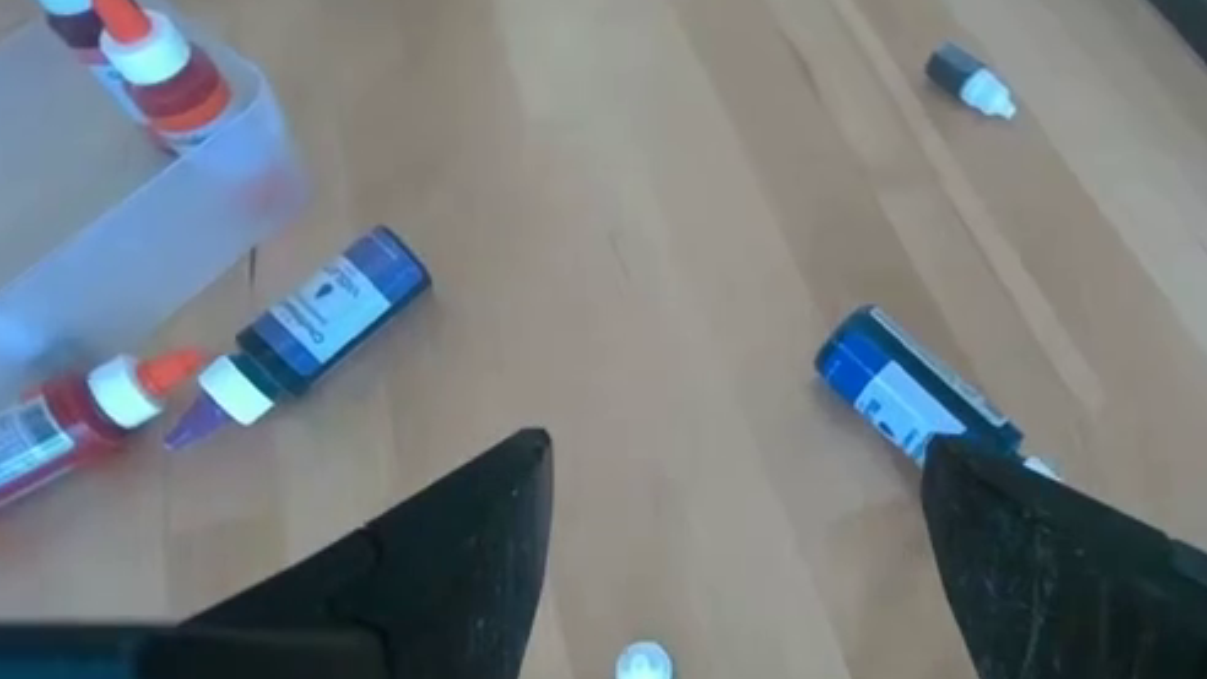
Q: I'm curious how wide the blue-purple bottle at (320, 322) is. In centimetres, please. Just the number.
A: 3.4
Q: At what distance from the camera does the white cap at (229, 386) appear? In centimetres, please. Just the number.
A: 31.1
